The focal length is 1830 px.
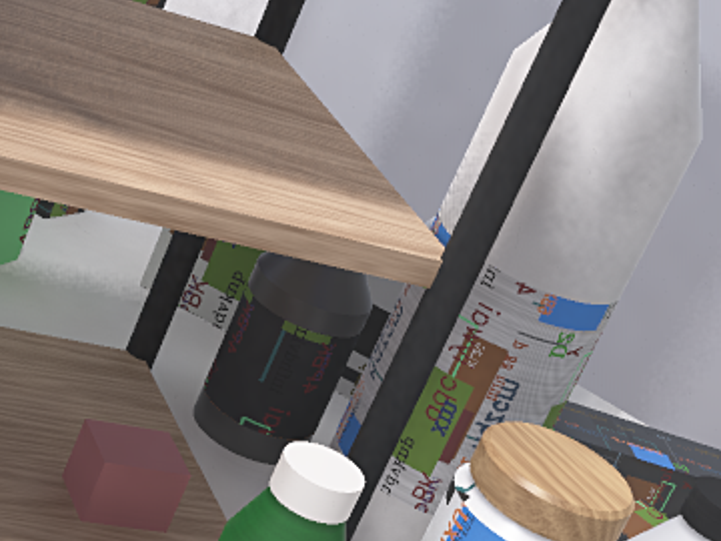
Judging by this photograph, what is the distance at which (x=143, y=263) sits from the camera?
3.364ft

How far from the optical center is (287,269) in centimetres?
84.3

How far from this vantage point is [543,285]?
0.759 meters

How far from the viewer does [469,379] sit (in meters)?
0.776

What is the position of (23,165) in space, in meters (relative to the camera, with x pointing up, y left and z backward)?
(0.033, 0.107, -0.581)

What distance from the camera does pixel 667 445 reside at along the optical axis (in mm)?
1007

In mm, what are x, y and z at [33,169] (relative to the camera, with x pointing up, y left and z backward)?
(32, 104, -583)

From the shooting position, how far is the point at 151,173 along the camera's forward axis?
2.028 ft

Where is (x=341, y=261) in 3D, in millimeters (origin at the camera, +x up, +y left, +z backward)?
(3, 7, -644)

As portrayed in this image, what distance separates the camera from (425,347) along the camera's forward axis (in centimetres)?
66.7

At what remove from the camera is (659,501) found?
0.986 meters

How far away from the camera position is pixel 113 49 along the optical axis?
0.727 m
